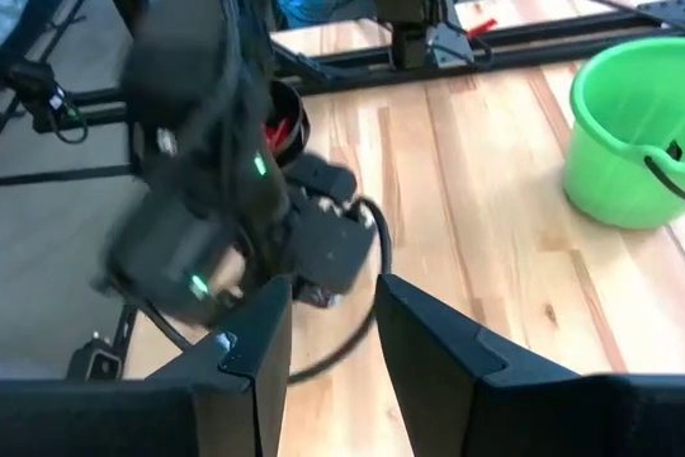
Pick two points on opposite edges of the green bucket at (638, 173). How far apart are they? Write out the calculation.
Real span ~ 17.9 cm
Edge pixels: (638, 41), (638, 227)
Span in the image = 227 - 41 = 186 px
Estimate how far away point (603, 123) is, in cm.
44.8
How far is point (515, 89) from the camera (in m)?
0.569
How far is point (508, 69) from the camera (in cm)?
59.4
